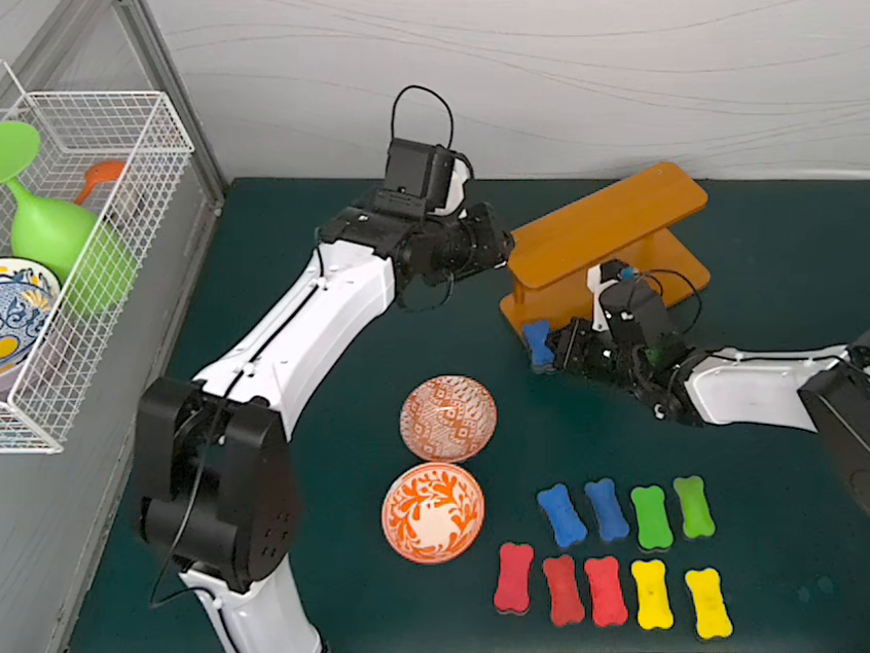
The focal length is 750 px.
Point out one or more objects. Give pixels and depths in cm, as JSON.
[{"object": "pink eraser", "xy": [513, 592], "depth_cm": 82.2}, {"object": "orange geometric pattern bowl", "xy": [445, 418], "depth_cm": 95.9}, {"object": "green plastic wine glass", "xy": [67, 247], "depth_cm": 64.2}, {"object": "orange utensil in basket", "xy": [99, 173], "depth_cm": 78.7}, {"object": "orange floral pattern bowl", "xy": [433, 513], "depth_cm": 88.6}]
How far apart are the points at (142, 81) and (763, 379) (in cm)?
93.2
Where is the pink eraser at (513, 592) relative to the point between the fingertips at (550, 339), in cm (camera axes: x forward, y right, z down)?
-16.4, -4.1, 25.8
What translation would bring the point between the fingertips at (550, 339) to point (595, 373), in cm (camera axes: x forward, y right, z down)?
-10.7, 5.2, 2.7
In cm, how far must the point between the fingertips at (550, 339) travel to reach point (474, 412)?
13.5
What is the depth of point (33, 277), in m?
0.637
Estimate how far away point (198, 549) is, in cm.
48.8
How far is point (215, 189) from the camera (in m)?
1.238
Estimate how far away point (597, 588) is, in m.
0.824
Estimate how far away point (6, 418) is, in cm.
56.1
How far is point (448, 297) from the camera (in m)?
0.778
